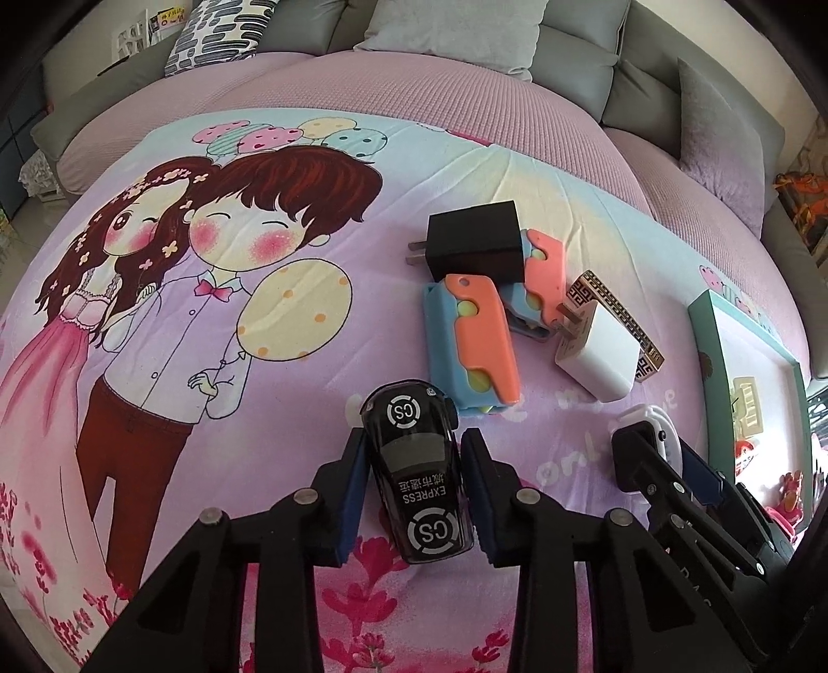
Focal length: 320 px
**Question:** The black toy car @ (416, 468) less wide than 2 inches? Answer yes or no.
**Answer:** yes

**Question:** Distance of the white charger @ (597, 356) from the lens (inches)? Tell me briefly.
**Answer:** That's 5.5 inches.

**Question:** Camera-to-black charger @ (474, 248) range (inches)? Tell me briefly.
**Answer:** It's about 5.8 inches away.

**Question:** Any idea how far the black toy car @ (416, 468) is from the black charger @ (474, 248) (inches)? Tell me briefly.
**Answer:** Looks like 4.2 inches.

